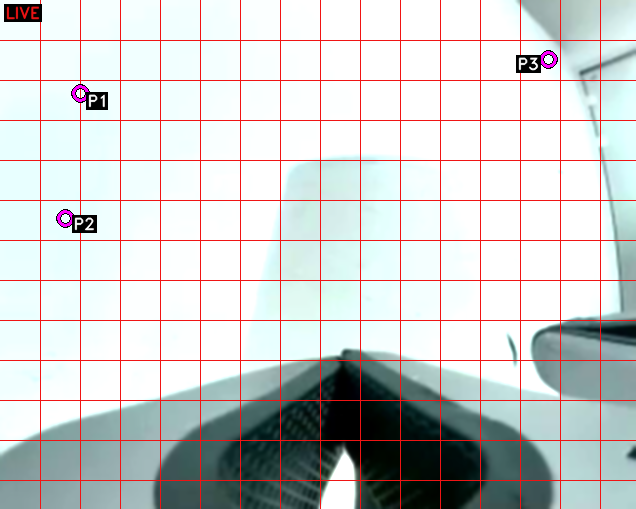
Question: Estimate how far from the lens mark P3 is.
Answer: Approx. 133 cm.

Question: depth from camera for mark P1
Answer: Approx. 39 cm.

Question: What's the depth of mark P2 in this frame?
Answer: Approx. 40 cm.

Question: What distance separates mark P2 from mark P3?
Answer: Approx. 213 cm.

